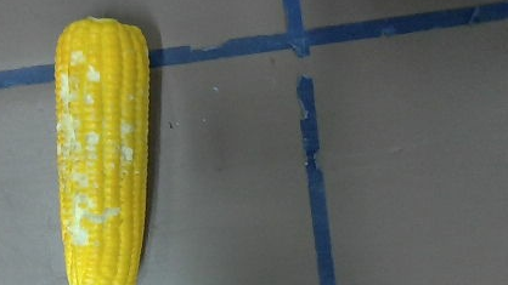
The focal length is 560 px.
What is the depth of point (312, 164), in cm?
33.8
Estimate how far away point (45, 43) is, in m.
0.325
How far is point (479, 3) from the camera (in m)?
0.325
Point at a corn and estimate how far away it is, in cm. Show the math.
Position in the image: (100, 52)
Opposite edges: (58, 182), (145, 182)
Apparent span = 145 − 58 = 87 px
Real span ≈ 4.5 cm
Depth = focal length × real span ÷ apparent span = 560 × 4.5 ÷ 87 = 29.0 cm
